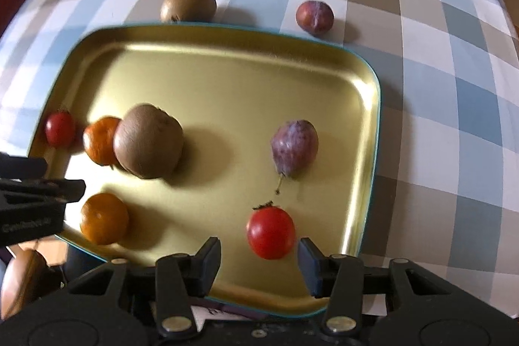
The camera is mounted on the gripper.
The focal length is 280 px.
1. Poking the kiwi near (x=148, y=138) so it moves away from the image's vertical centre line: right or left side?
right
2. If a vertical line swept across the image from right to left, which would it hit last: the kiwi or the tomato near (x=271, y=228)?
the kiwi
